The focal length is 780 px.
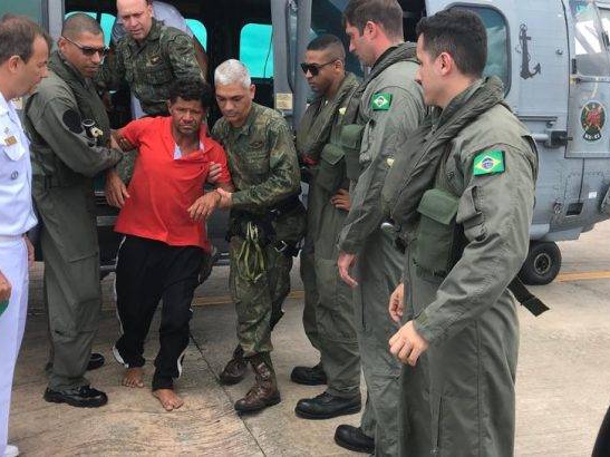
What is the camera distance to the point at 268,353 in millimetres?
4040

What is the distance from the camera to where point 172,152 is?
3.86 metres

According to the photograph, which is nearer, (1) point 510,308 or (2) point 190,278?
(1) point 510,308

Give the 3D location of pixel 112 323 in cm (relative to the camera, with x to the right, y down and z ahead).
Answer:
(-133, 66, 542)

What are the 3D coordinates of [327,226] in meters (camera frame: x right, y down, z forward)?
(0.11, -0.01, 3.85)

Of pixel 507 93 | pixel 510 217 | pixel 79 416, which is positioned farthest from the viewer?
pixel 507 93

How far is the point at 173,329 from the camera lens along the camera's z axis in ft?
12.9

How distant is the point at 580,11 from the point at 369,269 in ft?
12.9

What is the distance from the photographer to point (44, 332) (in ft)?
16.9

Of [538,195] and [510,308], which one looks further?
[538,195]

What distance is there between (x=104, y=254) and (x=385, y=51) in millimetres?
2347

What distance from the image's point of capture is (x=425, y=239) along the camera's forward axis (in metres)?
2.47

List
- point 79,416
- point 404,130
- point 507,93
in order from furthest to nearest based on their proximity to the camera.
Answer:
point 507,93, point 79,416, point 404,130

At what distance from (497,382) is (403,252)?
25.8 inches

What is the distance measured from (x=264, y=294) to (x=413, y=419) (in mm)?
1359

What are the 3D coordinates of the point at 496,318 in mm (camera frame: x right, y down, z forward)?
(608, 284, 2453)

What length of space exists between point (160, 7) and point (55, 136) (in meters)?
1.73

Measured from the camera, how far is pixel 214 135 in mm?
4097

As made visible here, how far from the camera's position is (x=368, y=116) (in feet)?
11.0

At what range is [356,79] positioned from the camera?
3.91 meters

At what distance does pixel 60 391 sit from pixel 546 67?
13.6ft

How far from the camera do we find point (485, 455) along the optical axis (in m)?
2.45

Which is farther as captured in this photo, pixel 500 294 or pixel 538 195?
pixel 538 195
